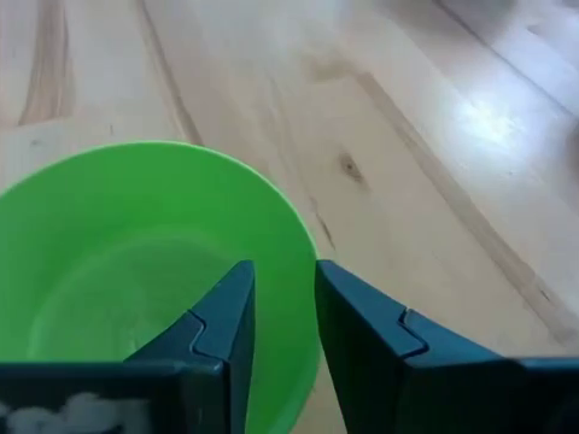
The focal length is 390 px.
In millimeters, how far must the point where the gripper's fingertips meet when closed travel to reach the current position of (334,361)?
26

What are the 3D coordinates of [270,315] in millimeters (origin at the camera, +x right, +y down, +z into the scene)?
(-7, 33, 134)

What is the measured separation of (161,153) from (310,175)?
0.088 metres

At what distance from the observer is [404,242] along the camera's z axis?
184 millimetres

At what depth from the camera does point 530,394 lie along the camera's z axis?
0.124 feet

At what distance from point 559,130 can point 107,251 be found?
0.814 ft

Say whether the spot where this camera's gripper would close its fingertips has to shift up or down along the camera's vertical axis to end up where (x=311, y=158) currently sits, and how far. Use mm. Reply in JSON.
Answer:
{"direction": "up", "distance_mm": 49}

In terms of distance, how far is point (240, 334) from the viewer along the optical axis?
0.232 feet

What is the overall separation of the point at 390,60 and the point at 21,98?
228mm

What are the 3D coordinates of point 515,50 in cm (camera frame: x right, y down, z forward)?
(15.3, -11.3, 27.8)

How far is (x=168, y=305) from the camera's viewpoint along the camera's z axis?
147mm

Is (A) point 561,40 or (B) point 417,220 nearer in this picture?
(B) point 417,220

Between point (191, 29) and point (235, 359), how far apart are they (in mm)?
257

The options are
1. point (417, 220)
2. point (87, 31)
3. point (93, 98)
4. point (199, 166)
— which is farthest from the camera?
point (87, 31)

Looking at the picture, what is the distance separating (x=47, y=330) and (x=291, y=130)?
0.151 m

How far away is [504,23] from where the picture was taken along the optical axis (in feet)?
0.968

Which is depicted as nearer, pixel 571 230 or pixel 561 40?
pixel 571 230

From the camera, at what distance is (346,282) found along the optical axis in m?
0.091

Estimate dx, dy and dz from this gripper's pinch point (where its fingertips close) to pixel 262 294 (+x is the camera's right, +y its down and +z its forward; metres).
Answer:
(-0.011, 0.009, 0.029)

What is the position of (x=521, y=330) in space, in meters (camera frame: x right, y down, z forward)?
(0.093, 0.046, 0.166)

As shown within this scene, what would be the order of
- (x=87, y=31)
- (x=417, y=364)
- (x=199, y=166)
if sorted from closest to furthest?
(x=417, y=364), (x=199, y=166), (x=87, y=31)

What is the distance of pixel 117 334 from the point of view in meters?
0.140

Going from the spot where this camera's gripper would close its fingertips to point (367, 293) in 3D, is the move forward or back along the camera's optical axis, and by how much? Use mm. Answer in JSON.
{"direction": "back", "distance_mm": 25}

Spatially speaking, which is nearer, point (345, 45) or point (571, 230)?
point (571, 230)

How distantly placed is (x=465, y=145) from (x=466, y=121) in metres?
0.020

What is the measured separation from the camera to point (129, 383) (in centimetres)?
3.3

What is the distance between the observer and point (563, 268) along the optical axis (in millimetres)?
185
